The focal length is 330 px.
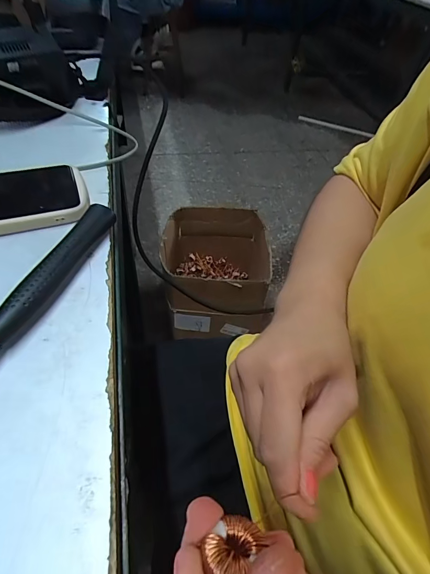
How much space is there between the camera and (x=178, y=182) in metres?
1.598

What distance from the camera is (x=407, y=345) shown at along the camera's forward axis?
0.180m

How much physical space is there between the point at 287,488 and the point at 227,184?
1.551m

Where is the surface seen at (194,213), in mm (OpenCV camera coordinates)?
(-61, -219, 989)

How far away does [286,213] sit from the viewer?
1524 millimetres

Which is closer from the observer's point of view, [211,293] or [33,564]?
[33,564]

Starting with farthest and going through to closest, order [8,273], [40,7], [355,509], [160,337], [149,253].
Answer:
1. [149,253]
2. [160,337]
3. [40,7]
4. [8,273]
5. [355,509]

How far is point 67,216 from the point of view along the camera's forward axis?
0.908 ft

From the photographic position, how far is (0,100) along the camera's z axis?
1.221 feet

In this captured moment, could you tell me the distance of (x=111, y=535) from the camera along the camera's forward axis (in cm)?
15.2

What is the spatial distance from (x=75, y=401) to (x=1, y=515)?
5.7 centimetres

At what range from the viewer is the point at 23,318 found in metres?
0.207

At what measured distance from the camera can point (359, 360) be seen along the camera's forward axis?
0.717 feet

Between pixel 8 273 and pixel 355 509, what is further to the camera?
pixel 8 273

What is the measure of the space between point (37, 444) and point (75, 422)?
0.78 inches

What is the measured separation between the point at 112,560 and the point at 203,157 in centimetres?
179.1

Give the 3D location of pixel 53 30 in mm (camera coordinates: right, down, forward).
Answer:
(-263, -416, 540)

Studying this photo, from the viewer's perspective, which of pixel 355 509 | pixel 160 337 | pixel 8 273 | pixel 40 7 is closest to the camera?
pixel 355 509

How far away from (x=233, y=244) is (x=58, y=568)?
3.259 feet

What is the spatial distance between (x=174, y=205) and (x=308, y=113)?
1.212 meters

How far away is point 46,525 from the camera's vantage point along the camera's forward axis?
153 mm

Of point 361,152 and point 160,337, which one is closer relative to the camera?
point 361,152

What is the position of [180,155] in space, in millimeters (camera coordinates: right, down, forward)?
(-180, -689, 1742)
